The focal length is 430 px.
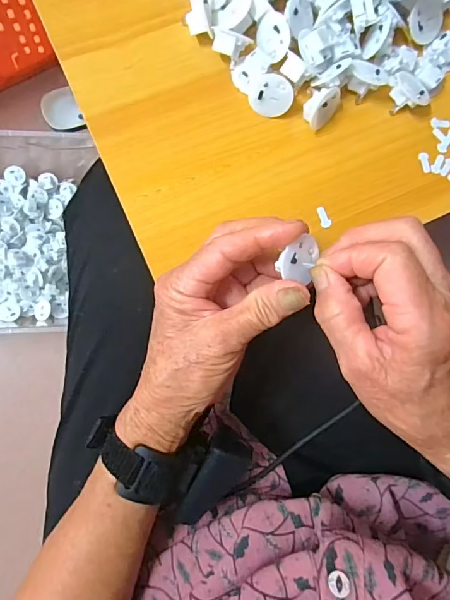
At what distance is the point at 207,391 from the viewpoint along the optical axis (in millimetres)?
255

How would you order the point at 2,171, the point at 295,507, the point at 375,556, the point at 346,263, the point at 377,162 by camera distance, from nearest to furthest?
the point at 346,263
the point at 375,556
the point at 295,507
the point at 377,162
the point at 2,171

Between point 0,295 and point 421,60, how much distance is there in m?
0.662

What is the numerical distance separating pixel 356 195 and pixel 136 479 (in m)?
0.261

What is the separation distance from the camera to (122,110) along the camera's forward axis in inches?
12.16

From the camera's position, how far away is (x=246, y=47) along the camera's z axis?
1.051 feet

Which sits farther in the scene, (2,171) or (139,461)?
(2,171)

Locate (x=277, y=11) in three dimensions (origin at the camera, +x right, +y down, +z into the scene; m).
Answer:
(0.039, -0.213, 0.310)

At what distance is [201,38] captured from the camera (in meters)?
0.321

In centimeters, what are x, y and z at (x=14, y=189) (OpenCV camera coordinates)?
(-36.7, -19.3, 73.0)

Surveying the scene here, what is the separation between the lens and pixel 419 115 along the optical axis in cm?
35.2

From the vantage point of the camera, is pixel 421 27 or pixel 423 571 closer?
pixel 423 571

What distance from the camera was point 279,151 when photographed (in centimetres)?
33.1

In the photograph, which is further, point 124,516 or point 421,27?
point 421,27

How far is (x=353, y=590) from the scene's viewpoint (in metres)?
0.247

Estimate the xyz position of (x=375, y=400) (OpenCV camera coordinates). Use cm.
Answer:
(8.1, 5.3, 23.5)

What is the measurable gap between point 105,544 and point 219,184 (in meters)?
0.255

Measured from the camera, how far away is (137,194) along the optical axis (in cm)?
30.9

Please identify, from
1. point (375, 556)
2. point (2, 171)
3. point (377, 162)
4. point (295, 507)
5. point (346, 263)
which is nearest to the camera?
point (346, 263)

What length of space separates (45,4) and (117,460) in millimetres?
327

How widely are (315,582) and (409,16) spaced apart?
1.327 ft

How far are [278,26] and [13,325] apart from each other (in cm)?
61.1

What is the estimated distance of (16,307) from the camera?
2.301 ft
